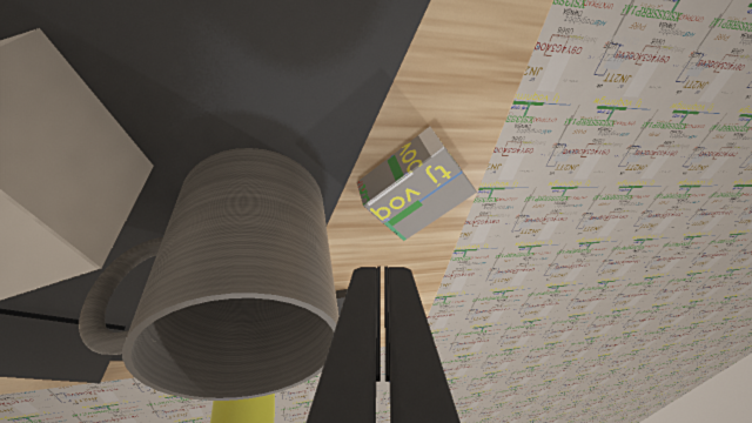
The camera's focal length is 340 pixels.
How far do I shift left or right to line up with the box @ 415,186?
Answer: 0.9 in to the right
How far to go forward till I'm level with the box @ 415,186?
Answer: 4.2 in
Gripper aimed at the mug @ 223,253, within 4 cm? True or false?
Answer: false
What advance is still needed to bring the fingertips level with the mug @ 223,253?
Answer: 1.1 in
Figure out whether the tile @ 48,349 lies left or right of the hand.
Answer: left
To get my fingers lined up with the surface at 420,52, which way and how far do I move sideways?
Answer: 0.8 in to the right
